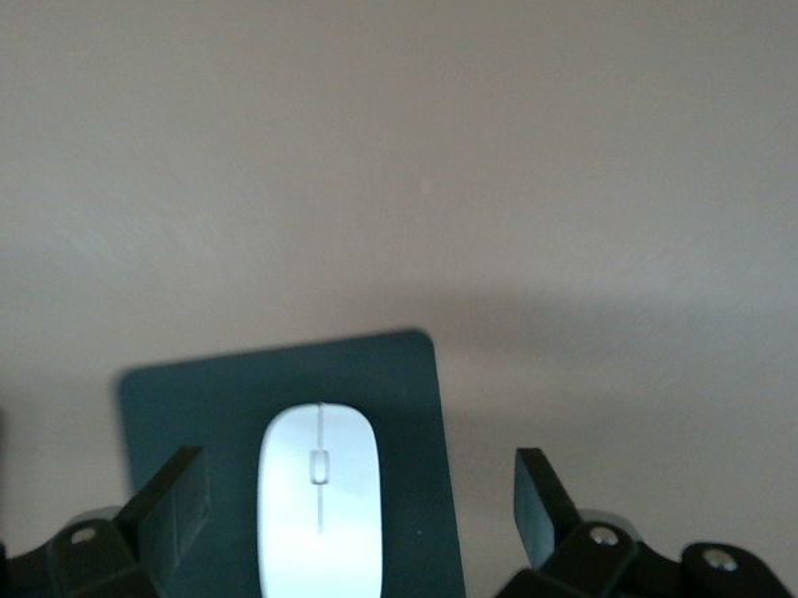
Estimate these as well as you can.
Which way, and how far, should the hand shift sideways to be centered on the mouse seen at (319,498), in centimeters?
left by 2.6 cm
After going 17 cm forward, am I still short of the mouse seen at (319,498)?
no
